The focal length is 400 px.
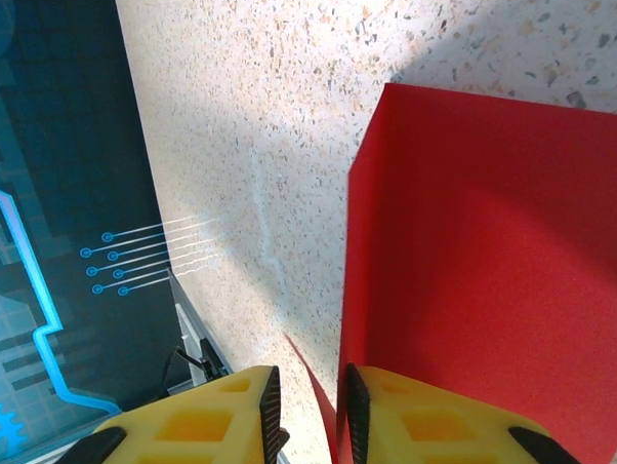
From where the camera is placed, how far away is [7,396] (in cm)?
69.6

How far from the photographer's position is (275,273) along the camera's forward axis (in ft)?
0.930

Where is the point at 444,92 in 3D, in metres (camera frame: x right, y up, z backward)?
(0.040, 0.041, -0.117)

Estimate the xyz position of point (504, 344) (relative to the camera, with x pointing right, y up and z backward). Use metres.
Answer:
(0.057, -0.033, -0.116)

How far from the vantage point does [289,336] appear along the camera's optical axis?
0.290 metres

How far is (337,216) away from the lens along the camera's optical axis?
193mm

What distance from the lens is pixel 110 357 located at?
76.8cm

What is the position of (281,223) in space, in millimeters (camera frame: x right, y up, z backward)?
(-17, 5, -253)

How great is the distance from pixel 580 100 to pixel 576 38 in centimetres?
1.3

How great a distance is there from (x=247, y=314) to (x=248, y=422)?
1.029 ft

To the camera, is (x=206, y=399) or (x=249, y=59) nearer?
(x=206, y=399)

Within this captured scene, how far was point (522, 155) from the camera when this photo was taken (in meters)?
0.101

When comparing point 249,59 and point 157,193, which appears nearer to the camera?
point 249,59

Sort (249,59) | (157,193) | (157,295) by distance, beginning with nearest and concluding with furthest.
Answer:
(249,59) < (157,193) < (157,295)

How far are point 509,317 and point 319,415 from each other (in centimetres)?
20.3

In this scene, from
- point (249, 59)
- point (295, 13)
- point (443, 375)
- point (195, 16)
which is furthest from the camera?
point (195, 16)

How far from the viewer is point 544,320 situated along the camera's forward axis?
0.342 feet

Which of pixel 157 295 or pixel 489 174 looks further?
pixel 157 295

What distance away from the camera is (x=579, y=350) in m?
0.099

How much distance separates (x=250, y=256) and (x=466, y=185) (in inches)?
8.94

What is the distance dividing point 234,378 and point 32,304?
2.430ft

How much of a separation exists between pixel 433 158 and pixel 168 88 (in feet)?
1.186

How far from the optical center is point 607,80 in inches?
3.36
